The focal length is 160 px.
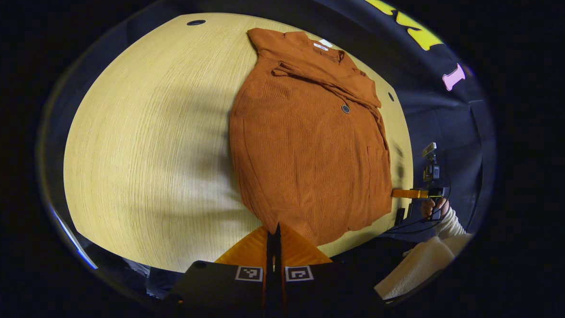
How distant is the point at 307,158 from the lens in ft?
0.828

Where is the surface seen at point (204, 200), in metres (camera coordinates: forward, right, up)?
(0.183, -0.106, -0.065)

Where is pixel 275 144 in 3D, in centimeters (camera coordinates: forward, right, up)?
(22.9, -1.0, 2.5)

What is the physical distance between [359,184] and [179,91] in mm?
405

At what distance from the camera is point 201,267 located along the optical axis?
0.055 metres

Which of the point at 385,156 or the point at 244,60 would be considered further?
the point at 385,156

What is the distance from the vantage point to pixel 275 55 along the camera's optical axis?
247 millimetres

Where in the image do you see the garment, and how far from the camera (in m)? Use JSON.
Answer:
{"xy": [305, 137], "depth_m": 0.258}

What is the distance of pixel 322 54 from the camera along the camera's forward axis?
0.331 m

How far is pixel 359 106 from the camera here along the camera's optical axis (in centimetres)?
35.5

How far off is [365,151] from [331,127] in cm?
12.4

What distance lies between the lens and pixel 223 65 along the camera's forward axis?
0.215 m

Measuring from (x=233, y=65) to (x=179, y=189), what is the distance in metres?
0.255

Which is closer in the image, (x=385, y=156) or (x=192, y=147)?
(x=192, y=147)

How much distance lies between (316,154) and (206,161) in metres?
0.180

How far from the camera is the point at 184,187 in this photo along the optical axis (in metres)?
0.173

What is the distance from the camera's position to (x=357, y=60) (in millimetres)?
458

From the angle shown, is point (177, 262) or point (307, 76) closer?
point (177, 262)
